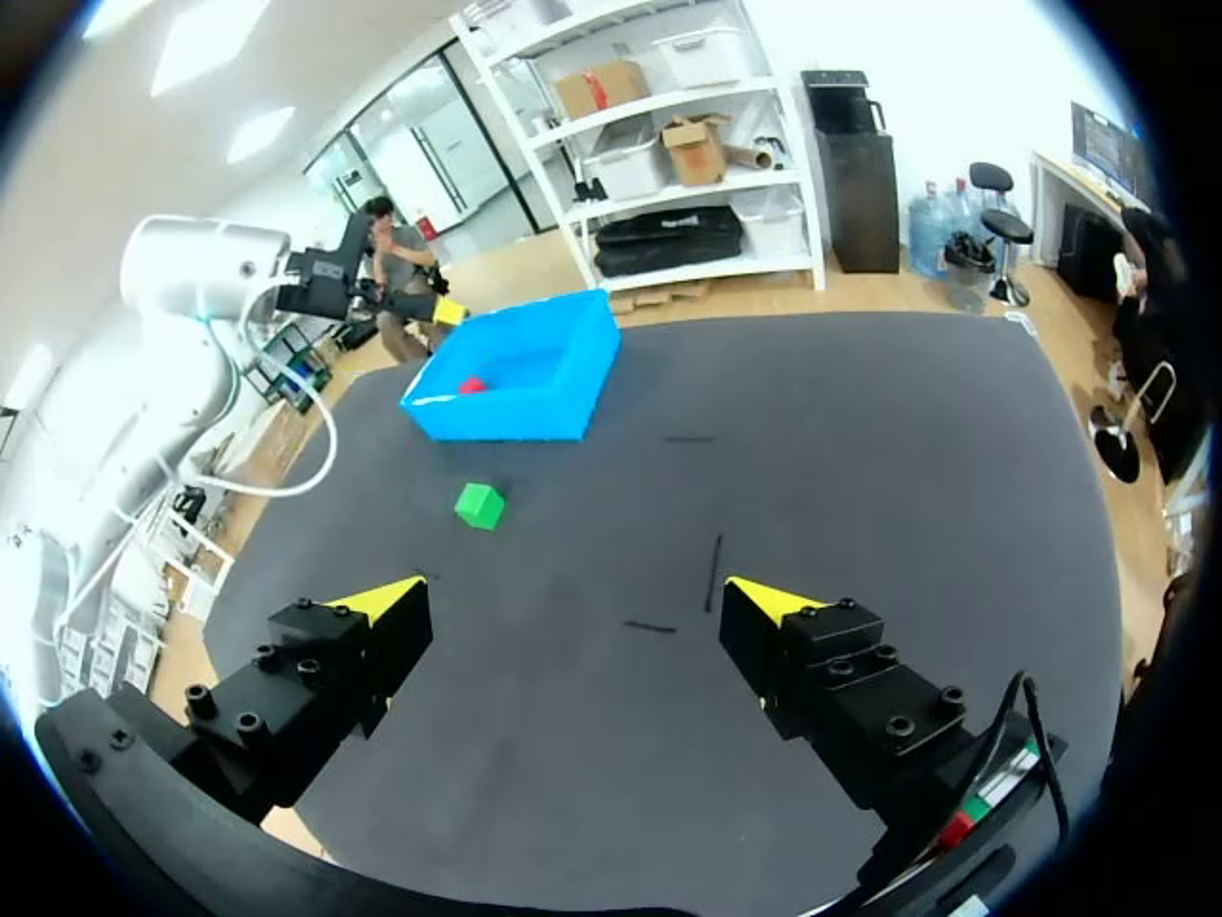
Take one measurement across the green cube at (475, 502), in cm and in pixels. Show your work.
True size: about 4.6 cm
Edges: (459, 494), (503, 517)
Size in the image = sqrt((503 - 459)^2 + (517 - 494)^2) = 50 px
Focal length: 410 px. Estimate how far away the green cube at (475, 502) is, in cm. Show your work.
Distance from the camera = focal length * true size / size in the image = 410 * 4.6 / 50 = 37.7 cm
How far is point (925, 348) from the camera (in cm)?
29.2
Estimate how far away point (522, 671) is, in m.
0.260
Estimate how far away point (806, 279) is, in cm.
157.7
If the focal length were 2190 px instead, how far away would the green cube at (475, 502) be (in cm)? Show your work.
Distance from the camera = focal length * true size / size in the image = 2190 * 4.6 / 50 = 201.5 cm
